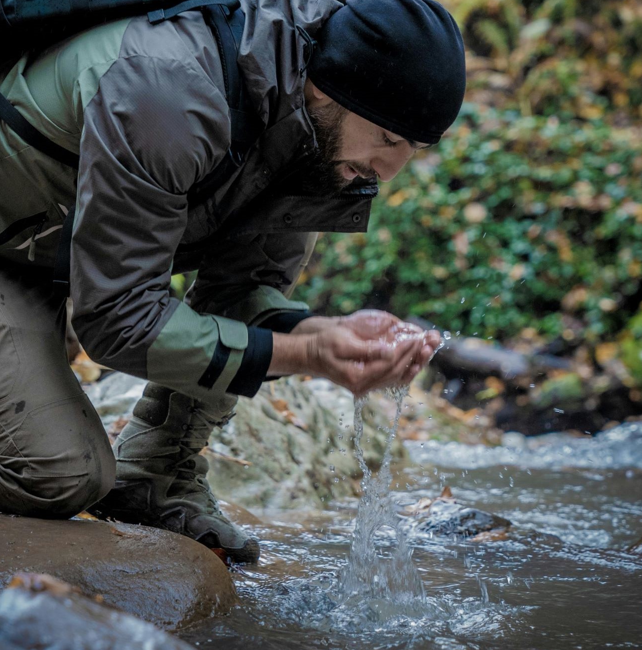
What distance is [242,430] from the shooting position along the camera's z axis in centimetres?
453

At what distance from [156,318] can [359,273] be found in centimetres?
660

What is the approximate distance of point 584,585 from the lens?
121 inches

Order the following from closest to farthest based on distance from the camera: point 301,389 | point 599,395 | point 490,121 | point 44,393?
point 44,393, point 301,389, point 599,395, point 490,121

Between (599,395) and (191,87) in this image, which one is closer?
(191,87)

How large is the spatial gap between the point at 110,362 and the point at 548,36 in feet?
27.7

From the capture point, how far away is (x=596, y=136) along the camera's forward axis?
8.91 m

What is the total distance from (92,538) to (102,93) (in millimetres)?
1273

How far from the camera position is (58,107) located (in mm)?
2551

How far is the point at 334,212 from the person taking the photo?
307 centimetres

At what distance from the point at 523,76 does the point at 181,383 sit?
7994 mm

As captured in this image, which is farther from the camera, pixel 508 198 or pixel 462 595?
pixel 508 198

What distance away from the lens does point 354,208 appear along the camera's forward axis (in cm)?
309

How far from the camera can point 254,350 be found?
8.42ft

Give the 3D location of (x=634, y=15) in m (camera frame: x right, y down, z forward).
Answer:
(3.22, -3.19, 9.55)

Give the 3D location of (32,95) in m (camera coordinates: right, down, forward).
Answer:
(-0.84, -0.67, 2.58)

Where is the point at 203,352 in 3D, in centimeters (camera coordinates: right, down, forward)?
(-32, 8, 250)

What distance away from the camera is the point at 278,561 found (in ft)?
10.6

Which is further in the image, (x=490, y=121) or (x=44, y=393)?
(x=490, y=121)

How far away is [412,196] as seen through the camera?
8.94 metres

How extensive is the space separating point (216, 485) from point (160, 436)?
0.98m

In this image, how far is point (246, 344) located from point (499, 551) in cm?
155

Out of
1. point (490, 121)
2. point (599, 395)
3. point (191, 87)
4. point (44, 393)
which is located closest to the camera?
point (191, 87)
